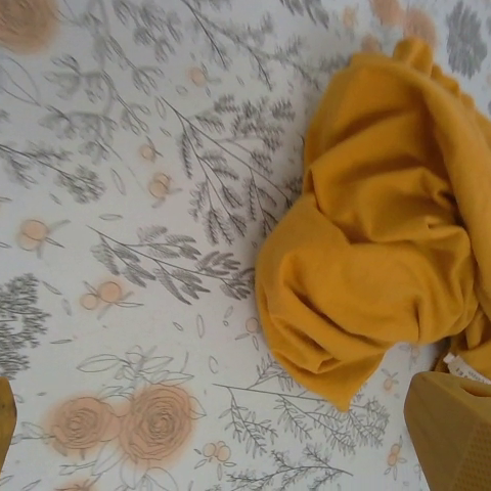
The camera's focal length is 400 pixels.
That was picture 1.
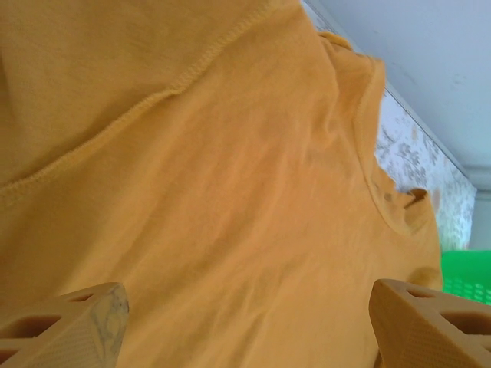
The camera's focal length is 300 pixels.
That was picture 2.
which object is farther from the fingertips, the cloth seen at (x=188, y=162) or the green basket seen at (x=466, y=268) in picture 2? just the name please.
the green basket
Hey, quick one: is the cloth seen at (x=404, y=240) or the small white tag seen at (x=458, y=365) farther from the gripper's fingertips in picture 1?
the small white tag
